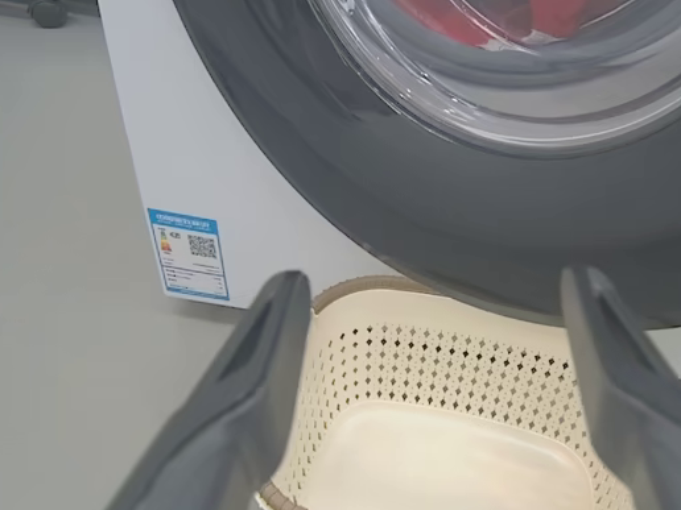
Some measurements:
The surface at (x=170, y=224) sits 59.0 cm from the camera.
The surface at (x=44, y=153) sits 76.7 cm from the camera.
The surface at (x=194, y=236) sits 59.5 cm from the camera.
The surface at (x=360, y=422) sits 56.1 cm from the camera.
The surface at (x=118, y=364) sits 58.6 cm from the camera.
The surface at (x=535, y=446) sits 53.8 cm from the camera.
